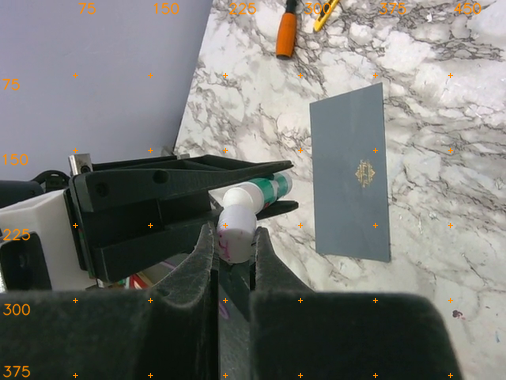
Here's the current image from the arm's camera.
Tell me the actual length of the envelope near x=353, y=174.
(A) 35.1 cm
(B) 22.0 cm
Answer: B
